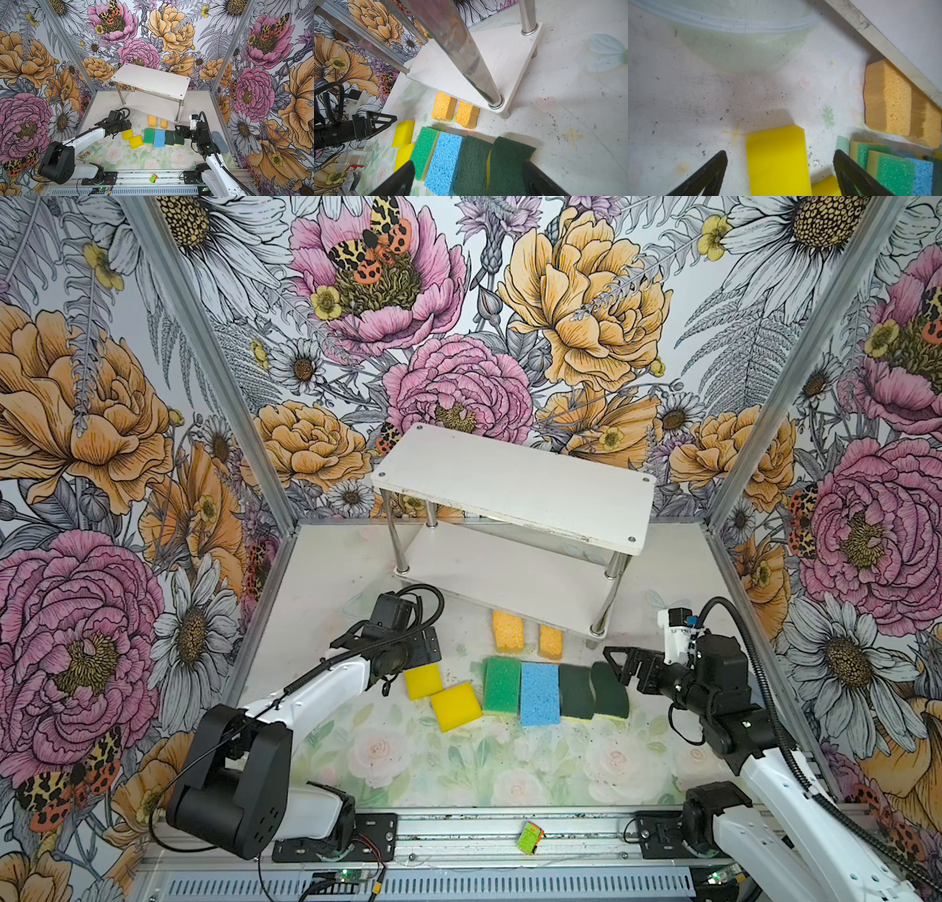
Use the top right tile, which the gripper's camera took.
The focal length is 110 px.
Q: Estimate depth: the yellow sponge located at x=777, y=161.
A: About 0.127 m.
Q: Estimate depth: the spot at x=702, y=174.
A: About 0.068 m.
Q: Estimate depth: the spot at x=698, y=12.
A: About 0.137 m.
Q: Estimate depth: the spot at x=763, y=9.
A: About 0.159 m.
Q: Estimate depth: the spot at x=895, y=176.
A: About 0.154 m.
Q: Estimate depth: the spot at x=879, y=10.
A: About 0.127 m.
